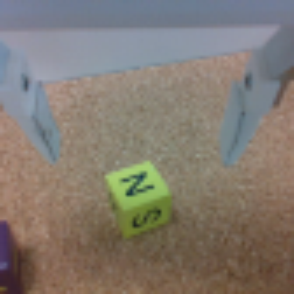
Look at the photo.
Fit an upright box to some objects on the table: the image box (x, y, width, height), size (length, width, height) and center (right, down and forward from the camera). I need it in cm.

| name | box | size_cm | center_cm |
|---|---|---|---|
| yellow letter cube | [105, 161, 67, 77] | [3.7, 3.4, 3.5] | [-0.7, 3.9, 26.3] |

